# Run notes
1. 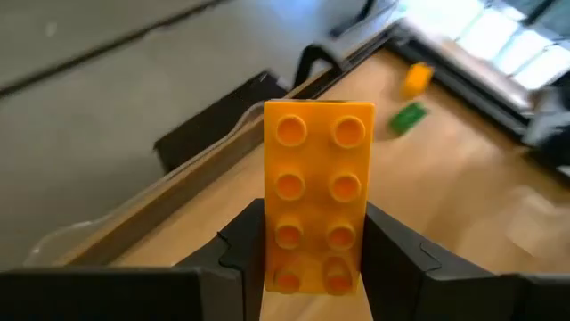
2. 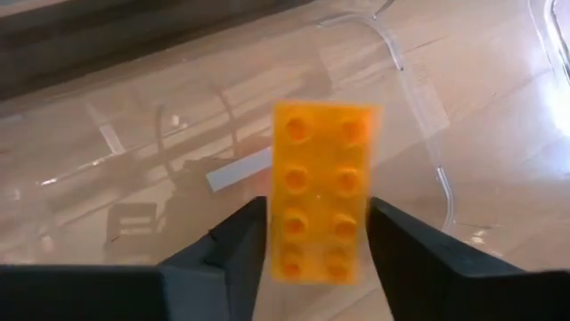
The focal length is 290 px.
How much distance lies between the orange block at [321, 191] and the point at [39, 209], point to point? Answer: Approximately 113 millimetres.
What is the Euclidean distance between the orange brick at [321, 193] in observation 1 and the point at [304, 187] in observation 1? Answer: Approximately 6 millimetres.
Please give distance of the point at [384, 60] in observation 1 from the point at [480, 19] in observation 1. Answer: Approximately 2151 millimetres.
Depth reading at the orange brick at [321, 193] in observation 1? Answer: Approximately 86 millimetres.
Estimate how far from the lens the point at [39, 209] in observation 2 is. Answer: Approximately 114 millimetres.
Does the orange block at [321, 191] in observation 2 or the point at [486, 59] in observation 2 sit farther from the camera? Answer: The point at [486, 59] in observation 2.
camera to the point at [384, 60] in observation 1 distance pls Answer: Approximately 540 millimetres.
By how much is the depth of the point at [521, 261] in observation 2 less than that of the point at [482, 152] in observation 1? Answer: 286 millimetres.
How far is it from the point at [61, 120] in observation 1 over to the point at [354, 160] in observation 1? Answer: Approximately 1589 millimetres.
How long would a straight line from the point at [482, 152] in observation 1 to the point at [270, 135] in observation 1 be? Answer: Approximately 507 millimetres.
